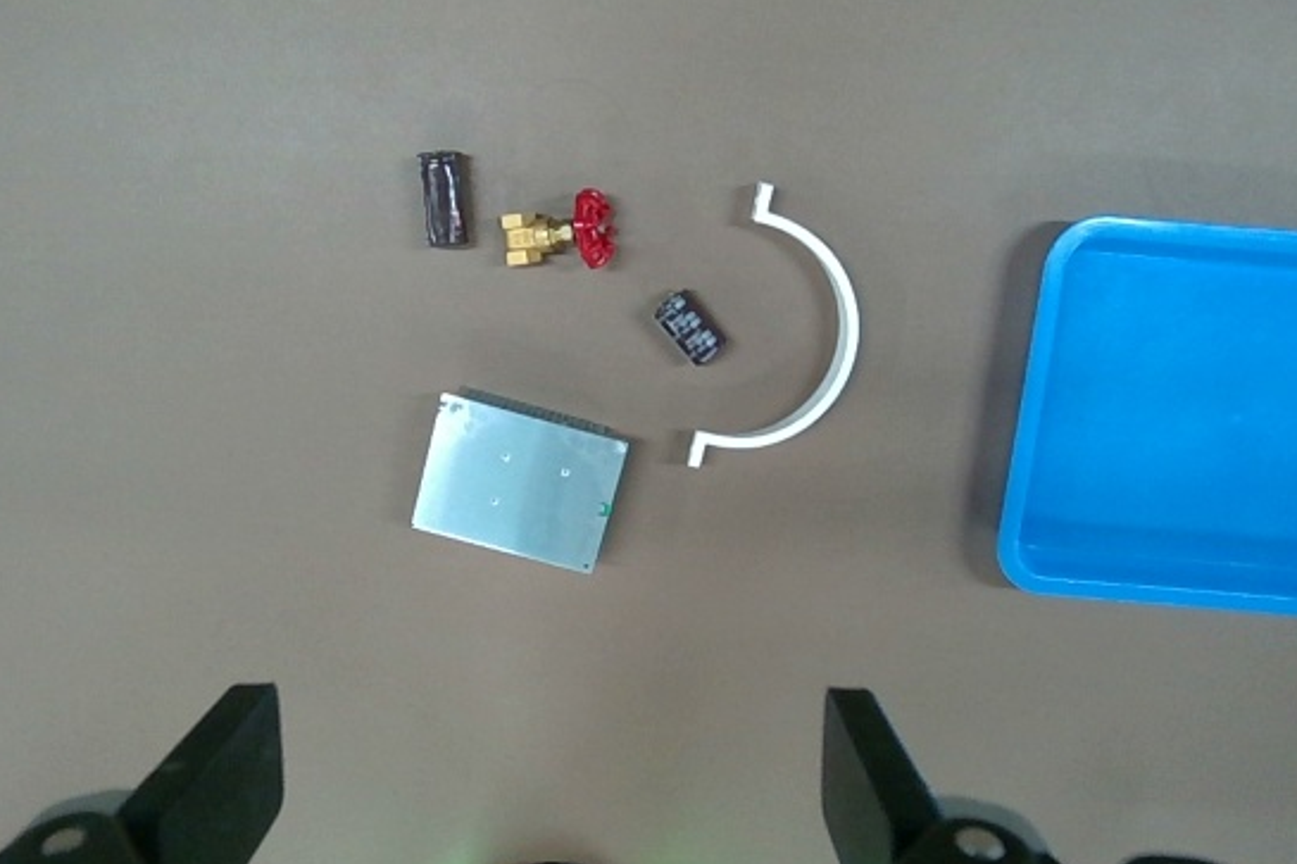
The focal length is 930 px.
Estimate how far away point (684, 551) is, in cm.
67.8
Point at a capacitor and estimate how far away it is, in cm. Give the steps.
Location: (446, 201)
Edge pixels: (443, 150), (451, 247)
Size in pixels = √((451 − 443)² + (247 − 150)²) = 97 px
Physical size ≈ 6.4 cm
Depth = focal length × physical size / size in pixels = 930 × 6.4 / 97 = 61.4 cm
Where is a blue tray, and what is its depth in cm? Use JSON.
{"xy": [1043, 382], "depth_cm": 62.1}
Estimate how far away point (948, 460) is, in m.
0.662
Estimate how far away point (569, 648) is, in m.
0.694
